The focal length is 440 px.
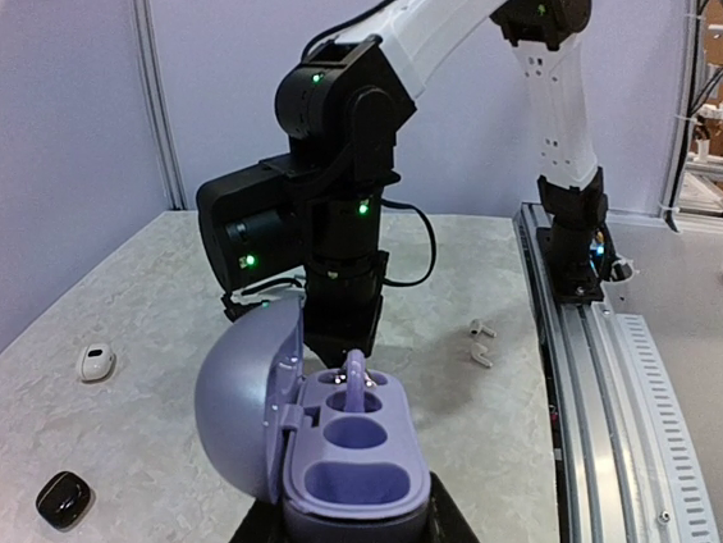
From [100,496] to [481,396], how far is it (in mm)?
369

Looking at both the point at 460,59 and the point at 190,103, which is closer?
the point at 460,59

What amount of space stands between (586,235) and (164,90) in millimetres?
833

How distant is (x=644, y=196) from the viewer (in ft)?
2.284

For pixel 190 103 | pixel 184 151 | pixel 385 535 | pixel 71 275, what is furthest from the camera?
pixel 184 151

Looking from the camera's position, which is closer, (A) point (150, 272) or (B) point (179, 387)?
(B) point (179, 387)

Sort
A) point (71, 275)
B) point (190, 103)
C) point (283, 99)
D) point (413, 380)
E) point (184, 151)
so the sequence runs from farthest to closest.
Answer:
point (184, 151) → point (190, 103) → point (71, 275) → point (413, 380) → point (283, 99)

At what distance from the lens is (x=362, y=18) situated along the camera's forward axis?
27.3 centimetres

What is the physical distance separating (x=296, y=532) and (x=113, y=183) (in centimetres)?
83.2

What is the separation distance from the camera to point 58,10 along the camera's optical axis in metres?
0.513

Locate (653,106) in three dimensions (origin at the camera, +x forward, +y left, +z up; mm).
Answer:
(611, -514, 286)

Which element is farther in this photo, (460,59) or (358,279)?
(460,59)

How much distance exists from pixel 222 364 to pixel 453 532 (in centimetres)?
5.2

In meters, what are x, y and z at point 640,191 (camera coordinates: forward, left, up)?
(0.694, -0.524, 0.148)

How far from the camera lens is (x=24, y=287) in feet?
1.759

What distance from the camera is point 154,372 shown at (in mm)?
448

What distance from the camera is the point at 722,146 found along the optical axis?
94.4 cm

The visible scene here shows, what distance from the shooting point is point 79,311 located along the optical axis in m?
0.556

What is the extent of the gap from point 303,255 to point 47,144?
581 mm

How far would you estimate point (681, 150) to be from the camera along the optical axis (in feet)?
2.035

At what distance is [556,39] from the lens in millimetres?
335

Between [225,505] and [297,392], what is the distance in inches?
10.99

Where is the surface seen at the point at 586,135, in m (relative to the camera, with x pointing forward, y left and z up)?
(0.435, -0.257, 0.154)
